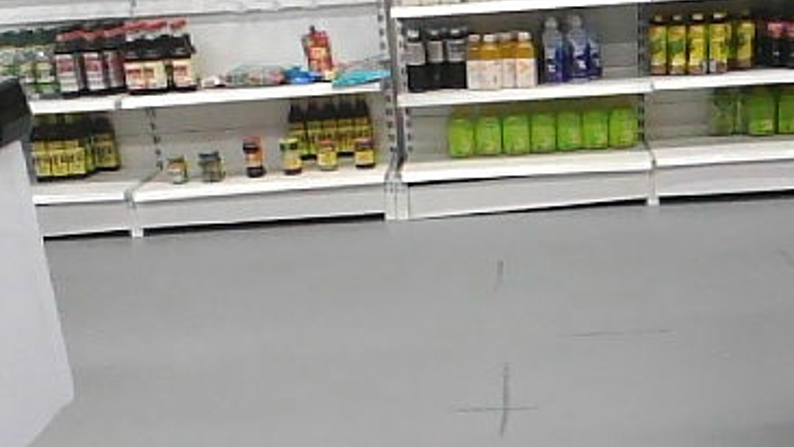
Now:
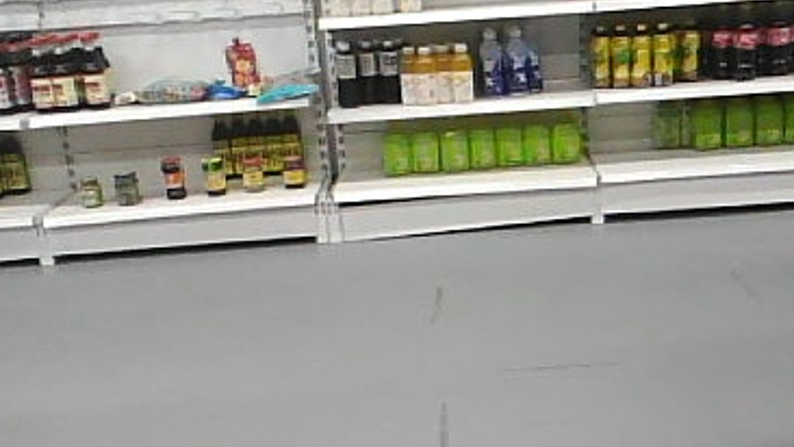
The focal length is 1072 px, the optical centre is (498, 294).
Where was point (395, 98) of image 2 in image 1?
[461, 84]
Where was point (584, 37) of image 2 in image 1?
[642, 27]
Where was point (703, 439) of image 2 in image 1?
[748, 397]
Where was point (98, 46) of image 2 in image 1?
[185, 33]
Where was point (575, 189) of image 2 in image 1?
[632, 172]
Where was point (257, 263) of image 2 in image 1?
[329, 237]
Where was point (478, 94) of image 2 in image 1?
[540, 80]
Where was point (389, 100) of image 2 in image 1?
[455, 86]
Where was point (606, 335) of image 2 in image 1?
[658, 305]
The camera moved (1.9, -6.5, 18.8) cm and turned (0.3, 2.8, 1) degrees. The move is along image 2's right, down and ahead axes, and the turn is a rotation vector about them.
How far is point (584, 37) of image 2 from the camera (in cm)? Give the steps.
Match in image 1: (642, 27)
Lens distortion: small
Without the rotation = (642, 27) rotated by (-0.3, -2.8, -1) degrees = (584, 32)
Disparity in y = 32 - 37 = -5 px, too small to triangulate
Estimated depth ≈ 377.4 cm
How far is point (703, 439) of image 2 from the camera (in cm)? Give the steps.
Match in image 1: (748, 397)
Lens distortion: small
Without the rotation = (748, 397) rotated by (-0.3, -2.8, -1) degrees = (695, 398)
Disparity in y = 398 - 439 = -41 px
Pixels from centre = 398 - 294 = 104 px
Depth = (focal length × move down - pixels from centre × move ahead) / disparity = (1072 × (-6.5) - 104 × 18.8) / (-41) = (-6968 - 1955.2) / (-41) = -8923.2 / (-41) = 217.6 cm
